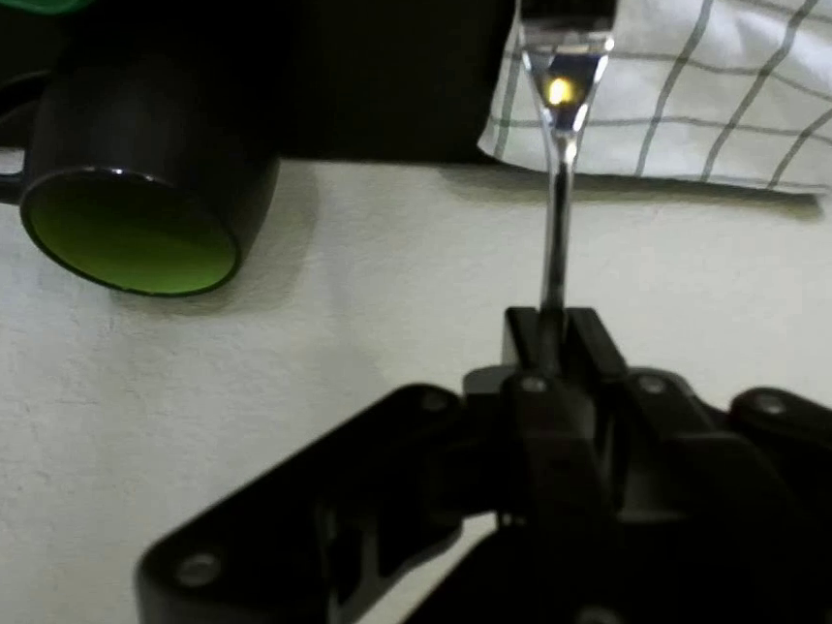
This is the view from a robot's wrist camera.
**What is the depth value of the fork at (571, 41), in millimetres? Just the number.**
158

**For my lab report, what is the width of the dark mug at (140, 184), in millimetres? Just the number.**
138

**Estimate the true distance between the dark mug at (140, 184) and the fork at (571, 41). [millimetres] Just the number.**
176

